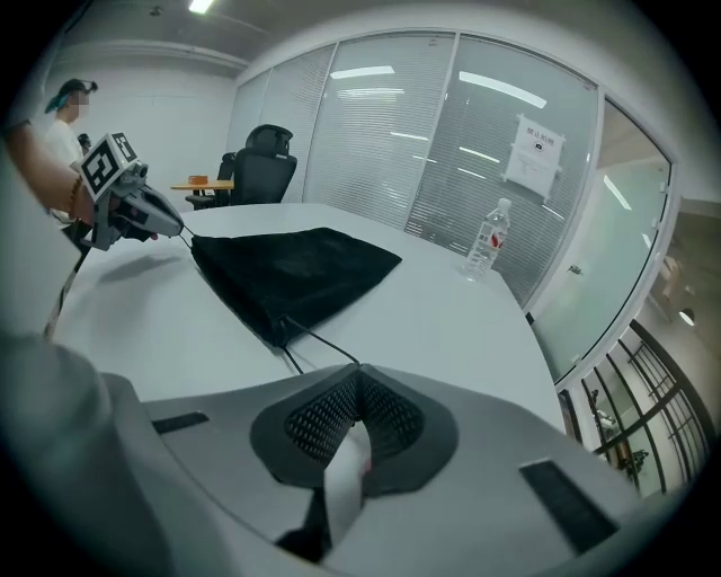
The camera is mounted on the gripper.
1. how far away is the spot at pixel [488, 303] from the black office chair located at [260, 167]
113.4 centimeters
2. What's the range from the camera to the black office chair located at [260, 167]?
72.1 centimeters
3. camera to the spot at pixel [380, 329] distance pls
19.5 centimeters
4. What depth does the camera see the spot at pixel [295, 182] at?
152.4 centimeters
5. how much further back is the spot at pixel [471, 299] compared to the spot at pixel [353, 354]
16.9 centimeters
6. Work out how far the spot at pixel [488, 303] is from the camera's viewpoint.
33.0 centimeters
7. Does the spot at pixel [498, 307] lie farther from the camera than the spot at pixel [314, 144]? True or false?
false
